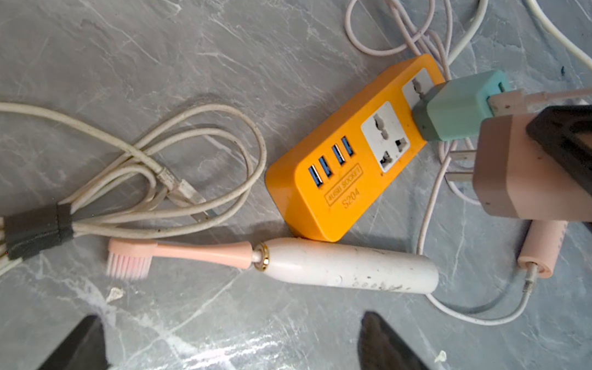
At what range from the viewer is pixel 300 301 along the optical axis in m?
0.25

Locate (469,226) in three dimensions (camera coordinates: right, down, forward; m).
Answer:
(0.143, 0.029, 0.351)

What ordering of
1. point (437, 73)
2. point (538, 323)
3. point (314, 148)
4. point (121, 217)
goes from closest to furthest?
point (121, 217) < point (314, 148) < point (437, 73) < point (538, 323)

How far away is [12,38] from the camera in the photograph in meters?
0.15

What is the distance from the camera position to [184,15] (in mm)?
203

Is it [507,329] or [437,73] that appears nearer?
[437,73]

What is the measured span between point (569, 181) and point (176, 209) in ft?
0.55

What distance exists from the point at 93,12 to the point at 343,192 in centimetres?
17.2

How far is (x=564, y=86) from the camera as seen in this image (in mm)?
478

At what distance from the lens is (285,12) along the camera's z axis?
248 millimetres

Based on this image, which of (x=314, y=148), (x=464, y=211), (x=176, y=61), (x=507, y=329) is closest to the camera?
(x=176, y=61)

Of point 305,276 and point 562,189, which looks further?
point 305,276

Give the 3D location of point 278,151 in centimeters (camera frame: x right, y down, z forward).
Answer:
(-1.3, -2.2, 24.1)

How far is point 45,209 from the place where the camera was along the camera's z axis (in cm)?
15.1

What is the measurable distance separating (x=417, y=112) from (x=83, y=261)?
224mm

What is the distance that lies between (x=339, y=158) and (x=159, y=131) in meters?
0.11

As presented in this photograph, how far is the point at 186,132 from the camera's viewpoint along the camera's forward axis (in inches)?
7.87

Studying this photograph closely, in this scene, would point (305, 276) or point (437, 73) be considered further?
point (437, 73)

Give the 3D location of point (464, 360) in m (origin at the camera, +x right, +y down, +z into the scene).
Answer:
(0.125, 0.122, 0.334)

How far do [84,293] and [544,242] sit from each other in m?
0.38

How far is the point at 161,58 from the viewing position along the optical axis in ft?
0.64

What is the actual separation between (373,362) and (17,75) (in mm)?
182

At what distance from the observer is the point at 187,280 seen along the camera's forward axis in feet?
0.66
